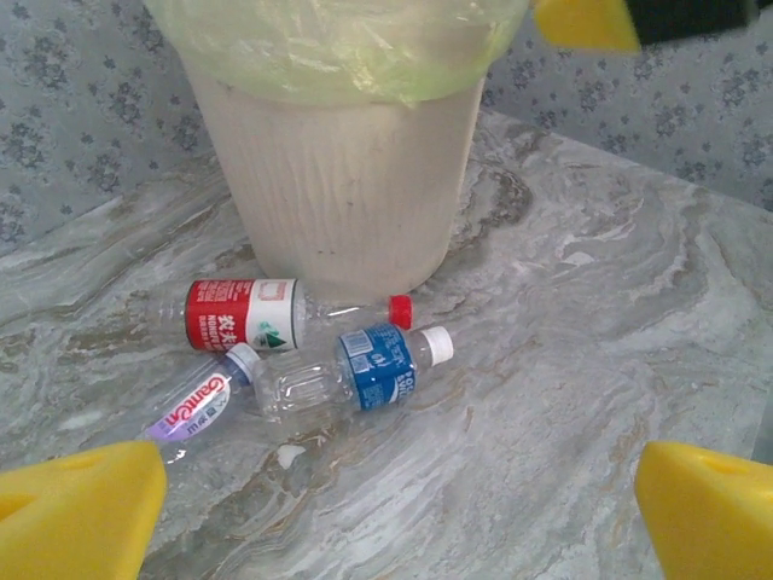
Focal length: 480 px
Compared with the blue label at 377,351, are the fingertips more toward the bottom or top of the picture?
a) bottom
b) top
a
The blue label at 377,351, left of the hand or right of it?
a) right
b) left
b
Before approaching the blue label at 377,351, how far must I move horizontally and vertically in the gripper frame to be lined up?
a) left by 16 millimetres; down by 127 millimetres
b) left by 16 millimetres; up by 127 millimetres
a
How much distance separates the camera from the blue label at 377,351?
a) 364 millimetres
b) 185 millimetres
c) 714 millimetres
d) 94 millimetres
a
